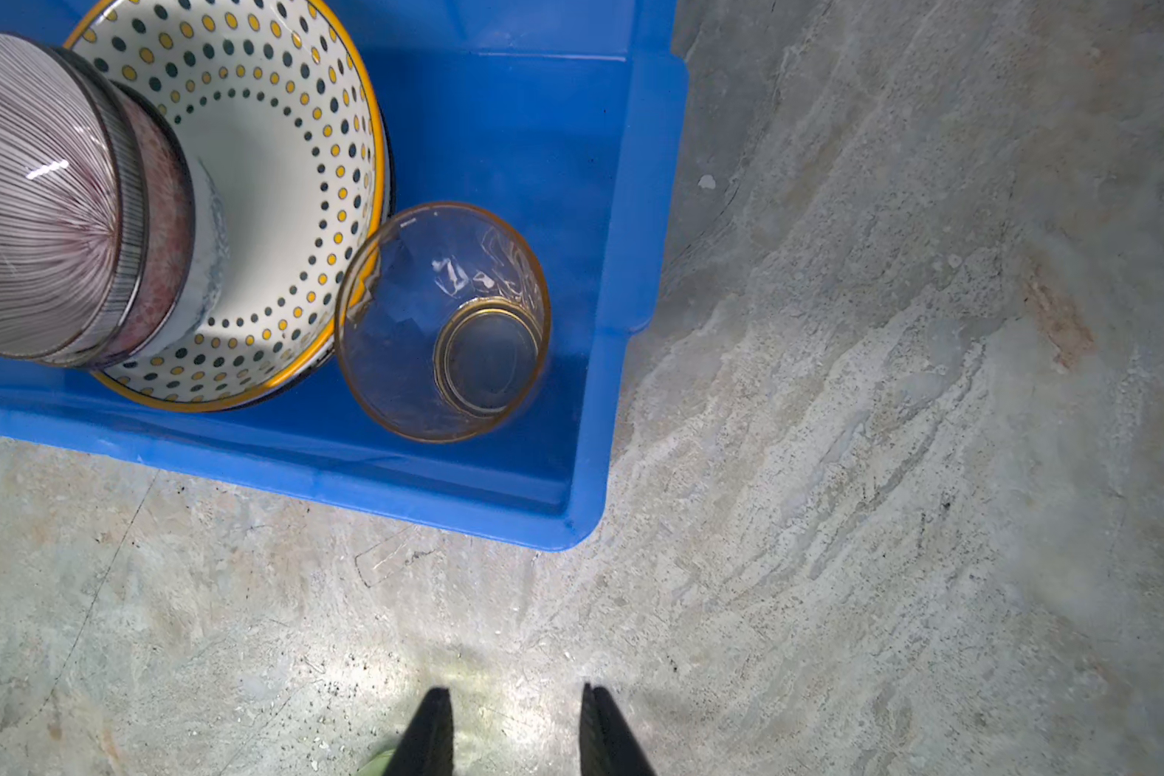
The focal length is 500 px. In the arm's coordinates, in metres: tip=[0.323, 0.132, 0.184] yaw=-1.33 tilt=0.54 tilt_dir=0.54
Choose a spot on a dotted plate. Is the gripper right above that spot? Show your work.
Dotted plate: at (245, 66)
Spot straight below the gripper: (564, 546)
Gap right in the picture ≈ -0.163 m
Gap up in the picture ≈ 0.238 m
Picture right, in the arm's axes = (cos(yaw), sin(yaw)) = (cos(-1.33), sin(-1.33)) = (0.238, -0.971)
Picture up, in the arm's axes = (-sin(yaw), cos(yaw)) = (0.971, 0.238)
Move = gap right × picture right + gap up × picture up = -0.163 × (0.238, -0.971) + 0.238 × (0.971, 0.238) = (0.192, 0.215) m
Target = tip + move = (0.323, 0.132) + (0.192, 0.215) = (0.515, 0.347) m
Distance to move = √(0.192² + 0.215²) = 0.288 m
Lined up (within 0.02 m)? 0.288 ≥ 0.02, so no
